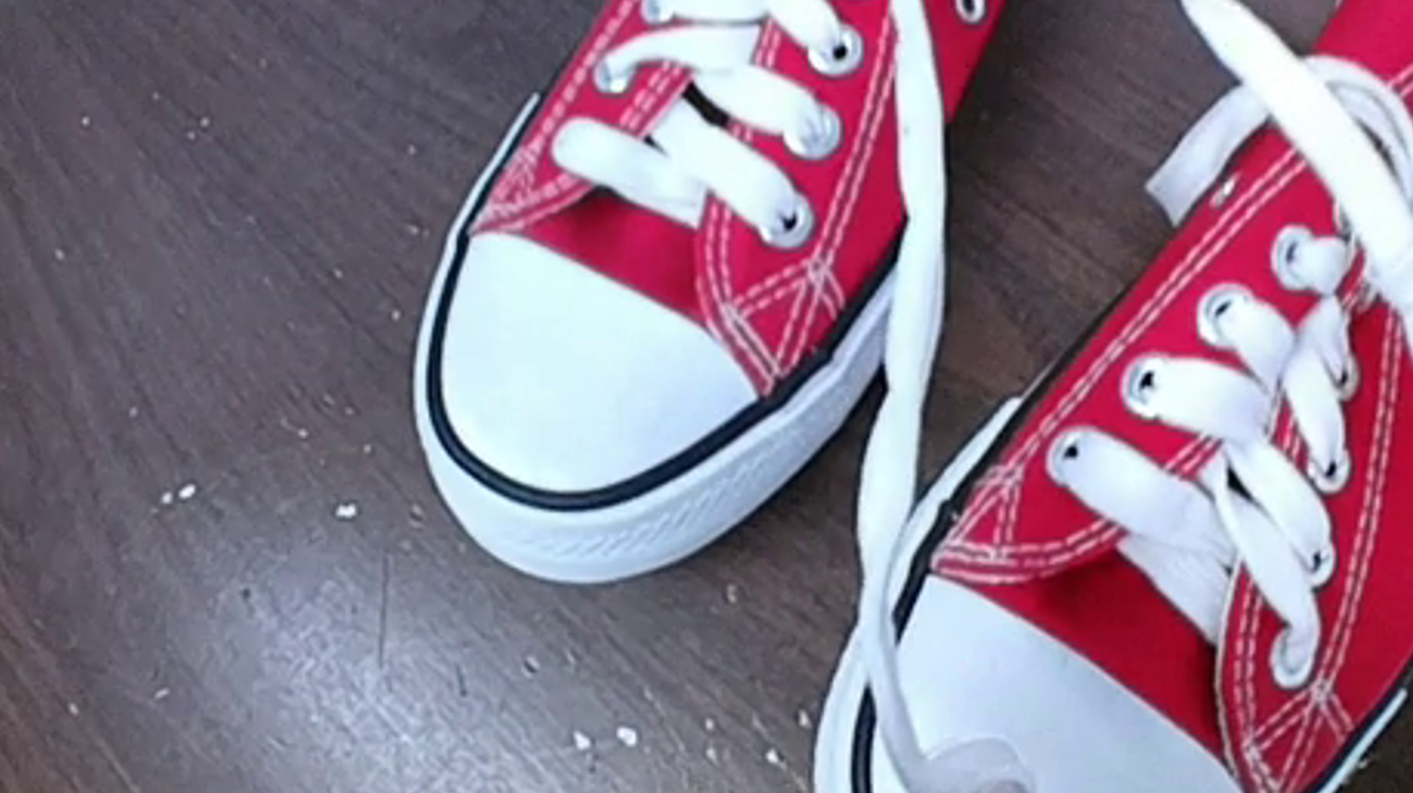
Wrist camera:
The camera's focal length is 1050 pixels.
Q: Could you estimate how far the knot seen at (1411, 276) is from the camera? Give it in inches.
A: Maybe 5.5 in.
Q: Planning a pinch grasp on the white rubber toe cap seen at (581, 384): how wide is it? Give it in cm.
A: Just about 3.7 cm.
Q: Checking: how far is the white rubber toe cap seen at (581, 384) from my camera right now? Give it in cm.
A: I'd say 17.4 cm.
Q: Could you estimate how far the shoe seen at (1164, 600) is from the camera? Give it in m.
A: Roughly 0.146 m from the viewpoint.
